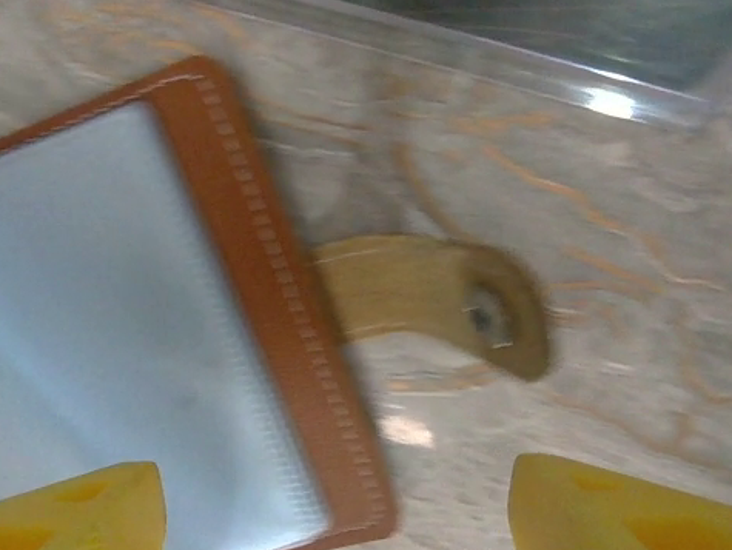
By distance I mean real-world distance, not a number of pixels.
<question>How far is pixel (285,353) located from pixel (680,393)?</question>
<answer>3.3 in</answer>
<question>Say the depth of pixel (612,68).</question>
<answer>4.3 in</answer>
<question>Can you tell how far pixel (558,23) is from the camera?</question>
<answer>4.2 in</answer>
<question>Estimate, in the real 3D scene, the distance from pixel (684,184) to pixel (612,68).</question>
<answer>1.1 in</answer>
<question>What depth would a depth sensor at the camera report for pixel (680,393)?</question>
<answer>5.2 in</answer>
